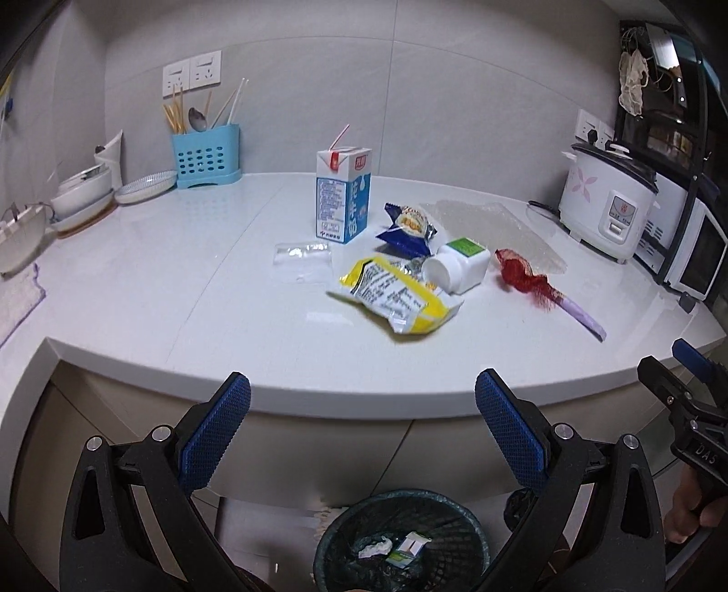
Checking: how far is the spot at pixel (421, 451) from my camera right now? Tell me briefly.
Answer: 296 millimetres.
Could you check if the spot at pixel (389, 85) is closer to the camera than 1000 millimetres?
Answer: yep
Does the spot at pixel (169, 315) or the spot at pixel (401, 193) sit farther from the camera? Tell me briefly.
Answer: I'd go with the spot at pixel (401, 193).
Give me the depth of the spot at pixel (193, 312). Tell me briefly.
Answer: 217 millimetres.
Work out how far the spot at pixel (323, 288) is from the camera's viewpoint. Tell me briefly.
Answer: 258 millimetres or so.
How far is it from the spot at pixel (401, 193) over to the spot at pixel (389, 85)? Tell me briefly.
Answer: Best guess: 257 millimetres.
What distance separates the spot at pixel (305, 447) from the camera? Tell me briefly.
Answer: Maybe 279 millimetres.
